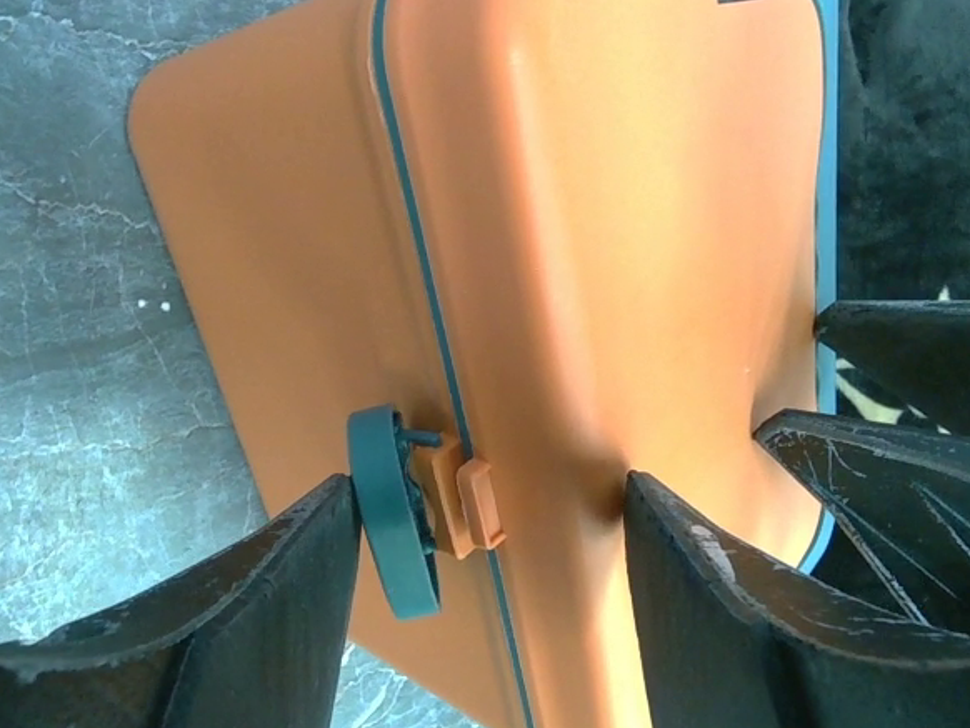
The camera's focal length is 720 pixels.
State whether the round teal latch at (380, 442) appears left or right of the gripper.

Left

